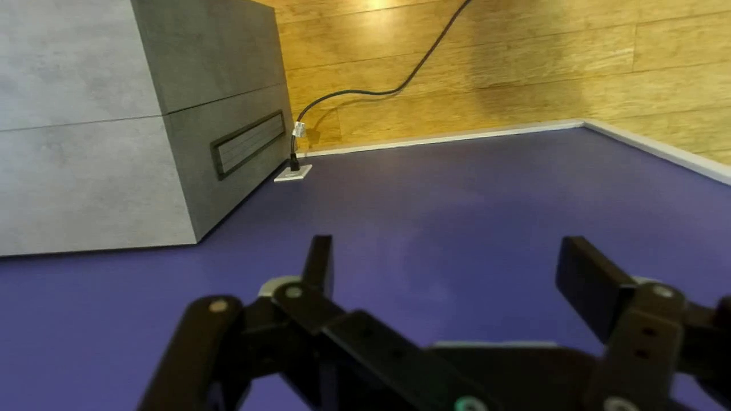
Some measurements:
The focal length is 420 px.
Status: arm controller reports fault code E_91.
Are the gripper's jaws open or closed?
Open, jaws apart
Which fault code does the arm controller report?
The arm controller reports fault code E_91.
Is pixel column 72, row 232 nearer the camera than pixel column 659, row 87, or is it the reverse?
That would be pixel column 72, row 232.
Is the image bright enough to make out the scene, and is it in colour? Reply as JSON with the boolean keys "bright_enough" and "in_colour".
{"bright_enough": true, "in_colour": true}
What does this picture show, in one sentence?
A dark gripper is in front of a plain purple surface, with a grey panelled structure, a black cable plugged into a white outlet, and yellowish wood planks beyond.
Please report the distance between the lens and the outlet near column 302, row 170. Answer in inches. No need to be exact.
Close to 45 inches.
